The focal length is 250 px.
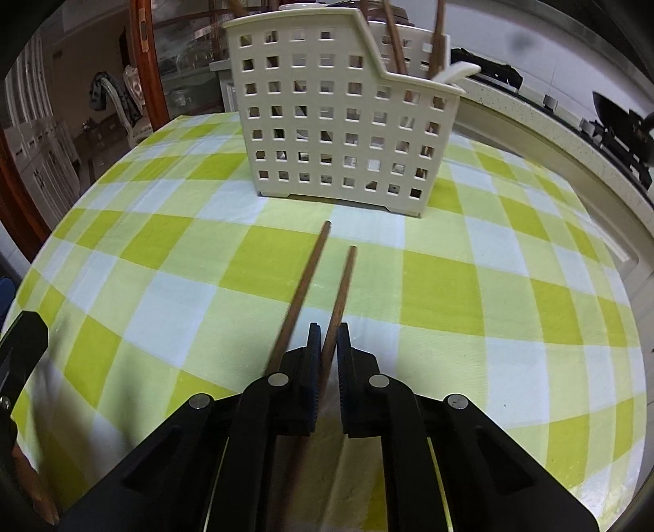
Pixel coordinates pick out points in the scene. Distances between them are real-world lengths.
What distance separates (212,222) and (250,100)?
0.101 meters

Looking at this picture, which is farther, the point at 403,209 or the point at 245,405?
the point at 403,209

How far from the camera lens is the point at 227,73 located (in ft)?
2.242

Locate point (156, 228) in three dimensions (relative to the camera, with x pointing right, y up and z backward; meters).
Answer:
(-0.154, 0.037, -0.185)

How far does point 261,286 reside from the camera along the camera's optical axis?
0.151m

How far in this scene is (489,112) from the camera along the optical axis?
327mm

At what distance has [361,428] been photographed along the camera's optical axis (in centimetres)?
6.7

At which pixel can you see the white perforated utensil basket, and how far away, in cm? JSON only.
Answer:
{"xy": [327, 123], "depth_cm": 14.3}

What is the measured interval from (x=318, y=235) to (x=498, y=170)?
10.82 inches

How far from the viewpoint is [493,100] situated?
0.296 meters

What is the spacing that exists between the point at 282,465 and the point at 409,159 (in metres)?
0.191

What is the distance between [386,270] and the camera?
160 mm

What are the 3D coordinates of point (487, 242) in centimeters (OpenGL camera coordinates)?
(13.2, 2.3, -17.9)

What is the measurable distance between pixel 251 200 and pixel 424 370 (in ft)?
0.598

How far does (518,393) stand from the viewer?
0.106 meters

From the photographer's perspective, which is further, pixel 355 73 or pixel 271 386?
pixel 355 73

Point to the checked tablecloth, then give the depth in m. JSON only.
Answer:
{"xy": [442, 287], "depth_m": 0.152}

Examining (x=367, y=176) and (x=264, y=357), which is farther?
(x=367, y=176)

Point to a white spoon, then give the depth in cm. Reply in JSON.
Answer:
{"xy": [456, 72], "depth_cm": 11.0}

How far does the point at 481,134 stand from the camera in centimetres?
37.6
